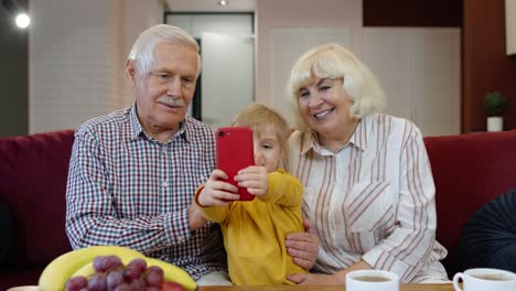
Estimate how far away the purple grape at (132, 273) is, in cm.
71.2
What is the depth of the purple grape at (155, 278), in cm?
72.3
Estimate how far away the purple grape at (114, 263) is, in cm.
74.0
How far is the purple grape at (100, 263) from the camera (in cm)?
73.6
